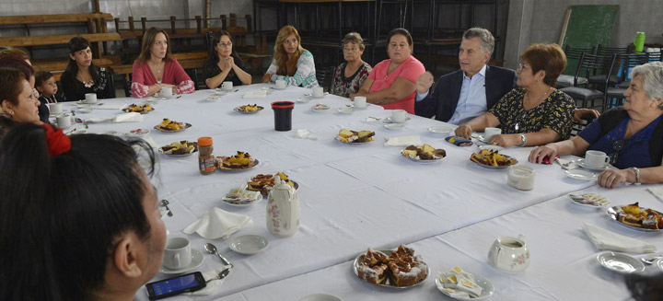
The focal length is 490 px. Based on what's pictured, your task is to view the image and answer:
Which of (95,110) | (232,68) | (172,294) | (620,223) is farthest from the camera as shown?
(232,68)

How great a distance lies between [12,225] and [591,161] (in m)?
2.06

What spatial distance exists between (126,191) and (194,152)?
5.19ft

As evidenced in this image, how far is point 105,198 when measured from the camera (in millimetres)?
745

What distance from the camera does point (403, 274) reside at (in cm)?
121

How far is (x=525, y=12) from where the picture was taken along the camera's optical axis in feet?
26.8

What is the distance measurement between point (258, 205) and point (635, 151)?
1741 millimetres

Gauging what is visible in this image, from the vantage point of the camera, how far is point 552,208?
1.69 metres

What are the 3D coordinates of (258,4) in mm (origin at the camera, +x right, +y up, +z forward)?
(-1445, 2890, 9648)

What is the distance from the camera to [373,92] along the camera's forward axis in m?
4.04

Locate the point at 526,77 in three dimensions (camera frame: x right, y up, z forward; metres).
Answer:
(1.08, 0.40, 2.72)

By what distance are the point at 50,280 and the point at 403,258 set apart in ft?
2.74

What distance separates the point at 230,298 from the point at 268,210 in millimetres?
351

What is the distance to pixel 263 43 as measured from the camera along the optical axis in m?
8.91

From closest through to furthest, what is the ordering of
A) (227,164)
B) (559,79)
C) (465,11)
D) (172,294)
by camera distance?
(172,294) < (227,164) < (559,79) < (465,11)

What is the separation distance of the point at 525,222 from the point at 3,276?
1407 millimetres

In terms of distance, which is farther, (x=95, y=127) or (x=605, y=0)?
(x=605, y=0)

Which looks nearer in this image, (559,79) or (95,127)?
(95,127)

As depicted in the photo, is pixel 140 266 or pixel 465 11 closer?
pixel 140 266

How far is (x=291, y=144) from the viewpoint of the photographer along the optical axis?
8.25 ft

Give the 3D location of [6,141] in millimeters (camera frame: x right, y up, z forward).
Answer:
(-486, 14, 732)

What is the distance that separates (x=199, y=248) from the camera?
1416 mm

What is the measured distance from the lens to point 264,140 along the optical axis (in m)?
2.58
